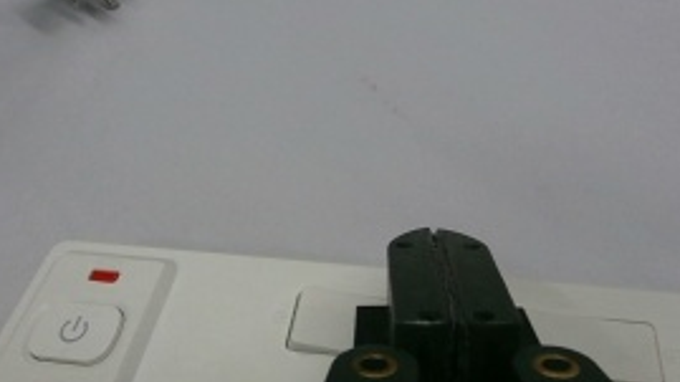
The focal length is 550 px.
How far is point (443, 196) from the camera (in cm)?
16.5
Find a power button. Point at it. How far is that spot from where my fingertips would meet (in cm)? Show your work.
Where the fingertips would meet: pixel (429, 274), depth ~ 11.2 cm
Power button: pixel (77, 330), depth ~ 11.2 cm
Forward = object depth - fingertip depth = 11.2 - 11.2 = 0.0 cm
Right of the fingertips ~ -7.2 cm
Down from the fingertips ~ 1.1 cm
Total distance = sqrt(forward**2 + right**2 + down**2) = sqrt(0.0**2 + (-7.2)**2 + 1.1**2) = 7.3 cm
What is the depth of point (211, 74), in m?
0.206
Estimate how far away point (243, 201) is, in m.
0.167
